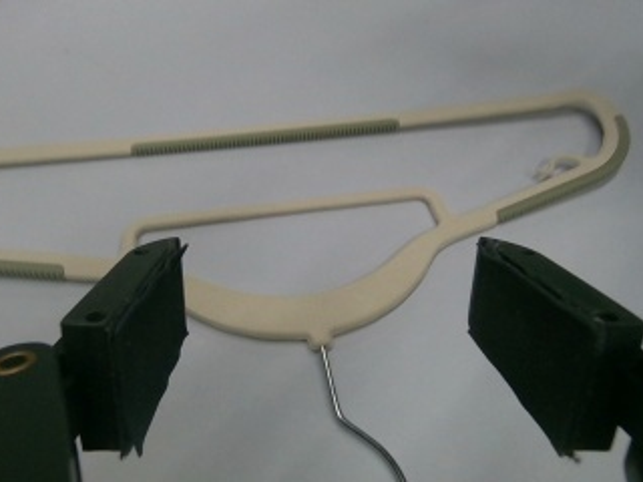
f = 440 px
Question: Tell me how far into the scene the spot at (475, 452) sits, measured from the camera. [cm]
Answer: about 15.5 centimetres

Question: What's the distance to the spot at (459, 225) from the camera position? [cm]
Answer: about 21.6 centimetres

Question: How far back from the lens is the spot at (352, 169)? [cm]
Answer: about 23.4 centimetres

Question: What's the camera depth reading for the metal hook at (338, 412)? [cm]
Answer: about 15.6 centimetres

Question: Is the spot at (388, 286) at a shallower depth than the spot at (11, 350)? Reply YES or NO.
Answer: NO

